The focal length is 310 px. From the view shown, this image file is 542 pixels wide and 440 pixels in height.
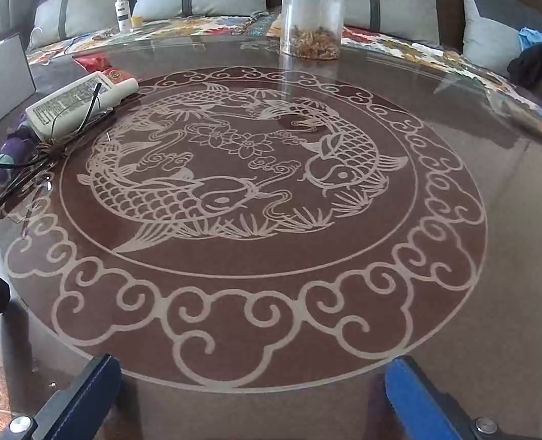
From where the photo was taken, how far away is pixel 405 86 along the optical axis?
0.338m

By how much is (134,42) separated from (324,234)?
0.547 metres

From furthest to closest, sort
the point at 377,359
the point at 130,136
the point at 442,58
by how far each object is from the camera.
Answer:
the point at 442,58
the point at 130,136
the point at 377,359

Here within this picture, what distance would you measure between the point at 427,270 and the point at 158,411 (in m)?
0.139

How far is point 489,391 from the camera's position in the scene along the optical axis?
0.100 meters

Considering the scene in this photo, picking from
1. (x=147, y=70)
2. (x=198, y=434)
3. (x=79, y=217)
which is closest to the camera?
(x=198, y=434)

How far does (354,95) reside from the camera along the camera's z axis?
0.291 metres

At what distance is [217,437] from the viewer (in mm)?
88

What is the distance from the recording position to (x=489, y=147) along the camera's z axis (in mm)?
257

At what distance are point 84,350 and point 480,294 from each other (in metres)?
0.193

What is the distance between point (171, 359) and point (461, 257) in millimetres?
157

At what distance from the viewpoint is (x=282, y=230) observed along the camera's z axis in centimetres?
15.7

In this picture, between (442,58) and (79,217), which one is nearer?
(79,217)

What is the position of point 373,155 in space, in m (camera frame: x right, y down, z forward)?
(0.073, -0.047, 0.212)

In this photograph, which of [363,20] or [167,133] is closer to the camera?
[167,133]

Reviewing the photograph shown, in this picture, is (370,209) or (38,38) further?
(38,38)

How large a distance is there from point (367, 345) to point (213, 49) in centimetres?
42.4

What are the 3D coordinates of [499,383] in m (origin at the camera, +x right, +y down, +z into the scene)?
(0.109, 0.069, 0.102)

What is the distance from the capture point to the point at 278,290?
0.133 metres

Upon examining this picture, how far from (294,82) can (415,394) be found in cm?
29.6

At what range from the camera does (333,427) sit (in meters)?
0.093

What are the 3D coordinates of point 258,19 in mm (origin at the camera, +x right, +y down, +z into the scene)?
(-30, -688, 908)

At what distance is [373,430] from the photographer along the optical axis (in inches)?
3.61
